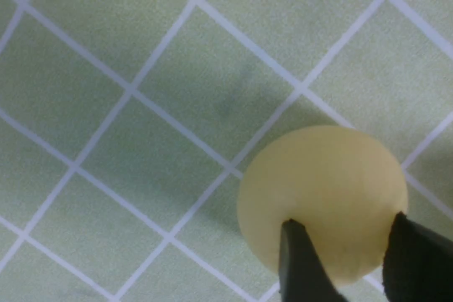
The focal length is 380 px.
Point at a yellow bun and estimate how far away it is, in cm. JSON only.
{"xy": [324, 180], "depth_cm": 10.9}
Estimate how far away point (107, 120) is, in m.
0.155
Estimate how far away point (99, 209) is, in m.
0.165
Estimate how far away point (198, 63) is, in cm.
14.7
